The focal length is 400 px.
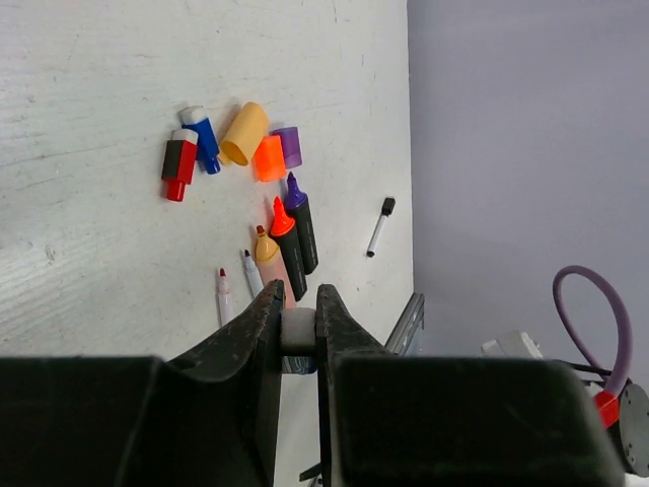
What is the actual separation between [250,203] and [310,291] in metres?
0.134

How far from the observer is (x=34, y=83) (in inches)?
6.36

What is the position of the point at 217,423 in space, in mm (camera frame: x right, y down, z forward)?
(-14, 24, 54)

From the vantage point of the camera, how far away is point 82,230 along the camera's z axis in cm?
18.5

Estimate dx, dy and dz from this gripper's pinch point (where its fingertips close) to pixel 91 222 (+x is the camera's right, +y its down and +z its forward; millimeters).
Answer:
(-102, -29, 40)

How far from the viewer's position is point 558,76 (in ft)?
1.936

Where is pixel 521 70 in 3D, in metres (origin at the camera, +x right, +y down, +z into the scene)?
(0.315, -0.272, 0.606)

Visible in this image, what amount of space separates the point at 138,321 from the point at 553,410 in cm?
22.3

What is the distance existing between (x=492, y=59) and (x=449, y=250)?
1.115ft

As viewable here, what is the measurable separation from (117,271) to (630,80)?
69.7 centimetres

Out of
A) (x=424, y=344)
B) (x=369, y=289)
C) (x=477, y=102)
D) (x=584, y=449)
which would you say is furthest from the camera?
(x=424, y=344)

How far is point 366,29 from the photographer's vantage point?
46.9cm

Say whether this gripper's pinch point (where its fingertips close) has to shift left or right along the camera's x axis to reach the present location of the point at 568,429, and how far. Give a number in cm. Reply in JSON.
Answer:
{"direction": "right", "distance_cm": 2.5}

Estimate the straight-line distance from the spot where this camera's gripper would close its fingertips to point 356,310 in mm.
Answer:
382

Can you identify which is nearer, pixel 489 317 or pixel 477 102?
pixel 477 102

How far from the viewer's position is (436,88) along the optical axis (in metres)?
0.665

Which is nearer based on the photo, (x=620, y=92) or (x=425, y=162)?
(x=620, y=92)

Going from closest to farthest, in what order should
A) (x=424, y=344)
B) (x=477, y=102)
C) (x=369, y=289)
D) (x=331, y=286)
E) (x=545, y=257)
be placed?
1. (x=331, y=286)
2. (x=369, y=289)
3. (x=477, y=102)
4. (x=545, y=257)
5. (x=424, y=344)

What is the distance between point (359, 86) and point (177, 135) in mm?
300

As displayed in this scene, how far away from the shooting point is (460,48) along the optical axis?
628 mm

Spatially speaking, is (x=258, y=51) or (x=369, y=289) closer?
(x=258, y=51)

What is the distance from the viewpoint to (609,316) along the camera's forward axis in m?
0.694

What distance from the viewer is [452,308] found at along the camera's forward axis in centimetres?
83.2

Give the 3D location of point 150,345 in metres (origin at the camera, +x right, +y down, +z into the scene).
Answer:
(-0.096, 0.056, 0.227)

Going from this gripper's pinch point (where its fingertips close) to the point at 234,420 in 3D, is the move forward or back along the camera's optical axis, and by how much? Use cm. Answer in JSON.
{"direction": "back", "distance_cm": 8.9}

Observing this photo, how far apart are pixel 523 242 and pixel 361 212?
1.238 feet

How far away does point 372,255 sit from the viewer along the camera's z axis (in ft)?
1.766
